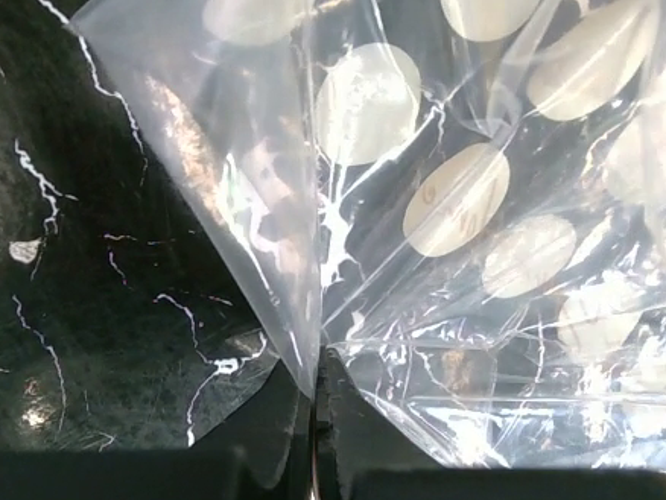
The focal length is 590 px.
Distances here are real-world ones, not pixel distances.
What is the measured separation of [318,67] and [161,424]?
10.0 centimetres

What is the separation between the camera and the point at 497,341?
0.194m

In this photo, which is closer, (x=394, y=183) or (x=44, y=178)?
(x=44, y=178)

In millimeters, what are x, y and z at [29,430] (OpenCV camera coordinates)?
(-74, 44, 141)

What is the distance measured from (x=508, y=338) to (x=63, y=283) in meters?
0.136

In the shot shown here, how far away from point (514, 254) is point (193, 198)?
3.92 inches

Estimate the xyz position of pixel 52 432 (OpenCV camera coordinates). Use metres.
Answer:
(-0.070, 0.045, 0.143)

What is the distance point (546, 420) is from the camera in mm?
213

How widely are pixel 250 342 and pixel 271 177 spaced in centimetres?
4.4

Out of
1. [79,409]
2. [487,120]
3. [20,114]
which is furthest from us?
[487,120]

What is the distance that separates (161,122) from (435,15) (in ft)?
0.236

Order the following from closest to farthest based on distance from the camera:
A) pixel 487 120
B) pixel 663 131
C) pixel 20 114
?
pixel 20 114 → pixel 487 120 → pixel 663 131

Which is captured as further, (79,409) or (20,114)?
(79,409)

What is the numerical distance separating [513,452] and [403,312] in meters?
0.079

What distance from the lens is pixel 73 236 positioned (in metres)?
0.131

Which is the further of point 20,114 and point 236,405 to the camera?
point 20,114

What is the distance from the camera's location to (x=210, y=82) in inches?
5.43

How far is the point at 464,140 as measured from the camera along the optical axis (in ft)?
0.541

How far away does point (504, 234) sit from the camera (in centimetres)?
18.0

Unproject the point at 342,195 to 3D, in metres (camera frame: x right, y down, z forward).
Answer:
(0.003, -0.014, 0.157)

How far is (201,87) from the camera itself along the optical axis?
0.450ft

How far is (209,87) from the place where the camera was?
0.453 feet

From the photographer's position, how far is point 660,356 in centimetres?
22.5
